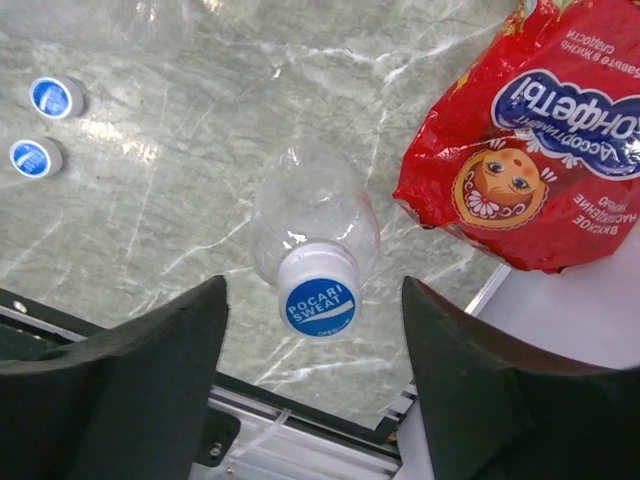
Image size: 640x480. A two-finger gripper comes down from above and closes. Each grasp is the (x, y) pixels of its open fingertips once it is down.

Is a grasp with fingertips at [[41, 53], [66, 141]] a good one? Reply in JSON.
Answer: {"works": true}

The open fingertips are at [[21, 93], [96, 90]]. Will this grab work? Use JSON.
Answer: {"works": true}

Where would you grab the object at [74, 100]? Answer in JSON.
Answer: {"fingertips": [[52, 63], [69, 131]]}

